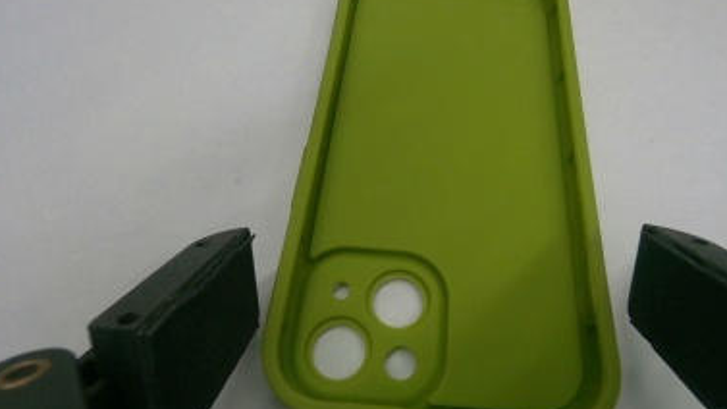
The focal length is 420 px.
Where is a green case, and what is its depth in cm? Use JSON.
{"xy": [442, 205], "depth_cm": 11.7}
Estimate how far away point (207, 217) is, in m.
0.114
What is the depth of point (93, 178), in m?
0.119
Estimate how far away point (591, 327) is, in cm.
10.2
